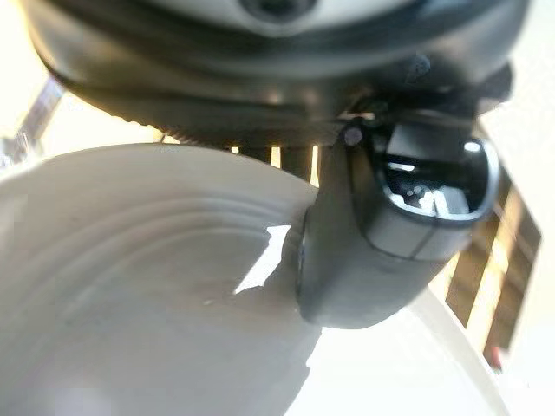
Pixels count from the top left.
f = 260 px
what is distance of the surface at (93, 166) to the camera
Tell me briefly.
I'd say 61 mm.
Say the depth of the surface at (63, 338). Tell me briefly.
The depth is 63 mm.
the surface at (130, 167) further than 100 mm from cam
no
Is the surface at (250, 373) nearer to the camera than the surface at (371, 291), or the other way round? Tell me briefly.
The surface at (371, 291), it seems.
Estimate how far from the lens the surface at (150, 223) is. Tell me briefly.
The camera is 71 mm from the surface at (150, 223).
